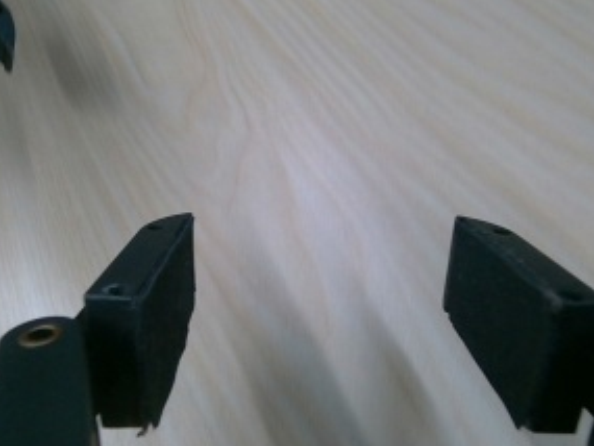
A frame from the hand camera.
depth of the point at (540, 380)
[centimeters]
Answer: 7.2 centimeters
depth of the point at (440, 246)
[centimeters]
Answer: 14.7 centimeters
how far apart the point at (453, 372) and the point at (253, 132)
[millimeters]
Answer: 107 millimeters
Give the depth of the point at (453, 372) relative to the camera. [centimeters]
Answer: 12.7 centimeters
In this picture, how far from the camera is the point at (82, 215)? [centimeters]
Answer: 15.4 centimeters
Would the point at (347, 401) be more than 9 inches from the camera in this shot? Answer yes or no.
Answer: no
